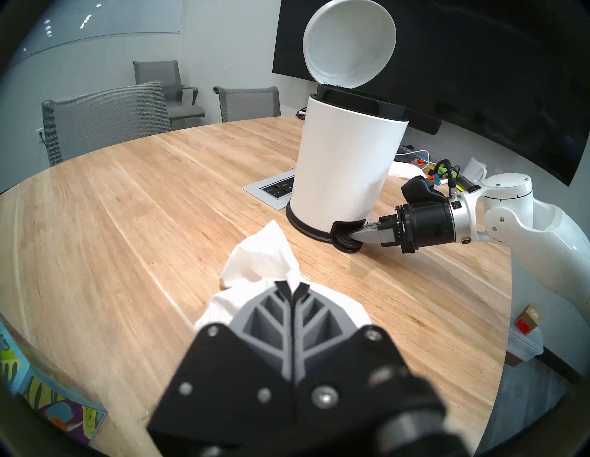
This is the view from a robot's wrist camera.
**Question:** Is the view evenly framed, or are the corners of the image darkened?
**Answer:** The corners of the image are darkened.

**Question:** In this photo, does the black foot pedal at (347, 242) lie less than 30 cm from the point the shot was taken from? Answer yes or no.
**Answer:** No.

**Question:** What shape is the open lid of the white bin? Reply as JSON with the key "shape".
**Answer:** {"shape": "round"}

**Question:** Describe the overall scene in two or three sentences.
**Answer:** A robot's gripper holds crumpled white material above a round wooden table in what looks like a meeting room. Across the table, a white robot arm with a black gripper reaches the base of a white bin whose lid is open. Grey chairs and a large dark screen are in the background.

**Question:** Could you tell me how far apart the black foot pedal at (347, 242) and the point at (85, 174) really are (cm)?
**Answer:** 65.3

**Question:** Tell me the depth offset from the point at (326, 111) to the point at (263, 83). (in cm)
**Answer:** 123.9

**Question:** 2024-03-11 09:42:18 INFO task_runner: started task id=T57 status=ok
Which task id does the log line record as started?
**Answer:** The log line records task id T57 as started.

